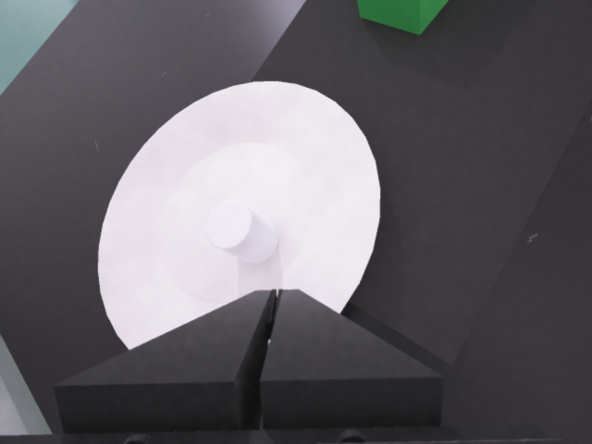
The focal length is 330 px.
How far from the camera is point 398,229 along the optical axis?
8.39 inches

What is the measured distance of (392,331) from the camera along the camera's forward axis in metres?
0.19

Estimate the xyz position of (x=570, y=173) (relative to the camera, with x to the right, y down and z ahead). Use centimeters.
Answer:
(16.1, -2.8, 19.1)

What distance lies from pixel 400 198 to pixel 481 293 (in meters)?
0.07

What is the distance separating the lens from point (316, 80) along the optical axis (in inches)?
11.05

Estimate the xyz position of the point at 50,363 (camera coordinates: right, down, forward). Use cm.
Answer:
(-20.9, 12.0, 27.7)

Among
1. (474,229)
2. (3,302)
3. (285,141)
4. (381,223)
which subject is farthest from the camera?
(3,302)

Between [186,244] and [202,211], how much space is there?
3.0 centimetres

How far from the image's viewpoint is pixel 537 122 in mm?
206

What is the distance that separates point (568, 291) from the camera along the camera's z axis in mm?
172

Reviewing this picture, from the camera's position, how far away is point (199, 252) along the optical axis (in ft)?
0.84

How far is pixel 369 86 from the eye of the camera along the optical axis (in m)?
0.26

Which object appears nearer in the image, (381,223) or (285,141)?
(381,223)

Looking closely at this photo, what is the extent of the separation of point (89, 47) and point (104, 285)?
0.36 metres

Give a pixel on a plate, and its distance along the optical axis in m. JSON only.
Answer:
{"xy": [260, 166], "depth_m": 0.265}

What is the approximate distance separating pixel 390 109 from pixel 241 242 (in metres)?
0.15

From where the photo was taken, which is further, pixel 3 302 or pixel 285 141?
pixel 3 302

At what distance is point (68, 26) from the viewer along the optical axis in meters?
0.48
